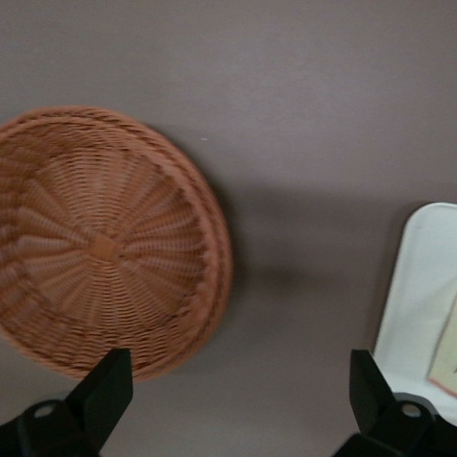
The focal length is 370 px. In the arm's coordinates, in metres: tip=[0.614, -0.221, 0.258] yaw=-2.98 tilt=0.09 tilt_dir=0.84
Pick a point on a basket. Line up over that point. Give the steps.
Basket: pixel (92, 240)
Where the gripper would land: (275, 231)
Error right in the picture ≈ -0.204 m
Error up in the picture ≈ -0.008 m
Picture right, in the arm's axes = (cos(yaw), sin(yaw)) = (cos(-2.98), sin(-2.98)) = (-0.987, -0.161)
Picture up, in the arm's axes = (-sin(yaw), cos(yaw)) = (0.161, -0.987)
Move = error right × picture right + error up × picture up = -0.204 × (-0.987, -0.161) + (-0.008) × (0.161, -0.987) = (0.200, 0.041) m
Goal = tip + move = (0.614, -0.221) + (0.200, 0.041) = (0.814, -0.180) m
Length of the move = √(0.200² + 0.041²) = 0.204 m
Lined up already (within 0.02 m)? 0.204 ≥ 0.02, so no
